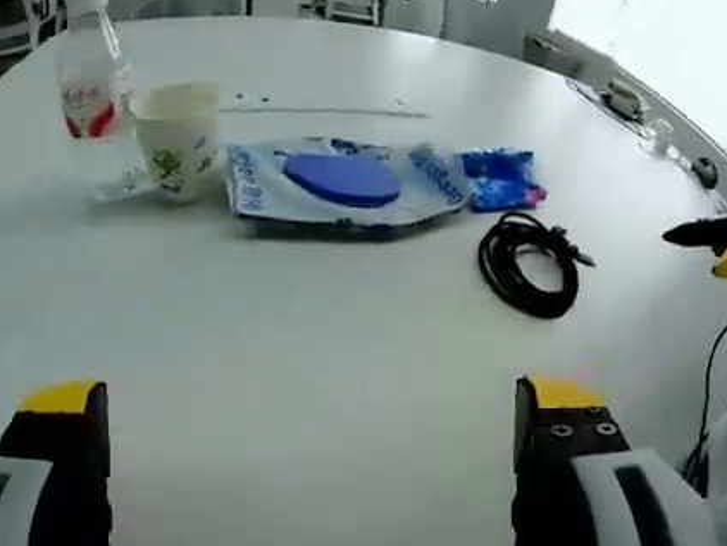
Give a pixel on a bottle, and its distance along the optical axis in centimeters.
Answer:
[95,83], 16.5 centimeters

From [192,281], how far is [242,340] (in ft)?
0.179

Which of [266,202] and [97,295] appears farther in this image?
[266,202]

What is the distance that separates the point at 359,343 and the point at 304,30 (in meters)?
0.780

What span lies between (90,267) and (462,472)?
27.3 cm

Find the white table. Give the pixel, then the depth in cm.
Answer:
(319,333), 22.2 cm

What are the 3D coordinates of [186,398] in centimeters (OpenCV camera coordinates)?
(-9.2, 7.1, 17.2)

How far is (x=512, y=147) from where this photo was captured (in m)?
0.488

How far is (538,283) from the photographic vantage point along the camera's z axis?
11.86 inches

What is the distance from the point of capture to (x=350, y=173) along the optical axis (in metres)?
0.309

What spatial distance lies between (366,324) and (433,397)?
0.064 meters

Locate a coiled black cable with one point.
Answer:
(528, 264)

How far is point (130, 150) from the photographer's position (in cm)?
22.3

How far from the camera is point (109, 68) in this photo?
0.544 ft

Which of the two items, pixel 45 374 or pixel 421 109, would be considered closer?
pixel 45 374

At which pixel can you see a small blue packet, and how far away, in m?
(503, 179), 0.386 m

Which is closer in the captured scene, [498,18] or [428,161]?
[428,161]

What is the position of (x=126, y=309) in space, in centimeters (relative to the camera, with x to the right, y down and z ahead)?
(-14.6, 2.7, 19.3)

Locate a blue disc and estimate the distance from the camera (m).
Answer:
(343,179), 0.298 m

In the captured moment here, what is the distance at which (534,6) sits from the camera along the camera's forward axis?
2068 millimetres

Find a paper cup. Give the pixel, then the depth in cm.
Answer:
(176,135), 20.9 cm

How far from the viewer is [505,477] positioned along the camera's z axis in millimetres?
184

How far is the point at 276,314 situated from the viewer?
0.223 metres
